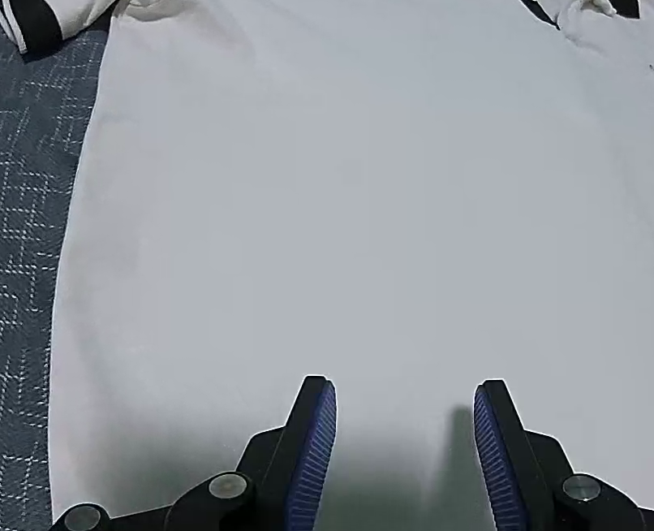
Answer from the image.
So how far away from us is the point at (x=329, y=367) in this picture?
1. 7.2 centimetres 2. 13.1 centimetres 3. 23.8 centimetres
2
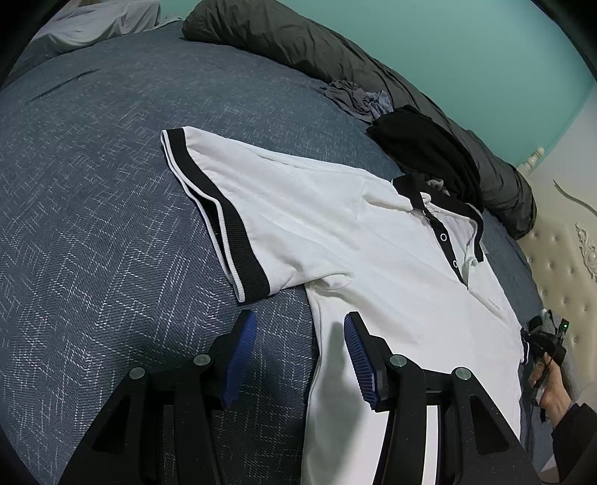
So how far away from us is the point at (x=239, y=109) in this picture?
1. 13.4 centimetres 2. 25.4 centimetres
2
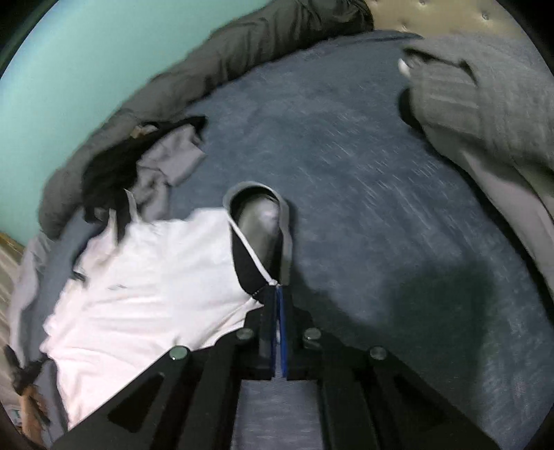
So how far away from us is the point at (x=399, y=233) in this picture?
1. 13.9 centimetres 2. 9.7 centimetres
1
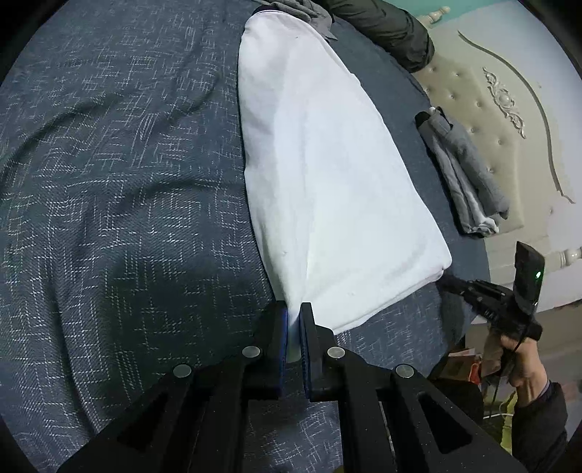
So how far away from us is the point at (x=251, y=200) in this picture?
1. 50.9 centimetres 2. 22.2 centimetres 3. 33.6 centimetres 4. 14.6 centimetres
4
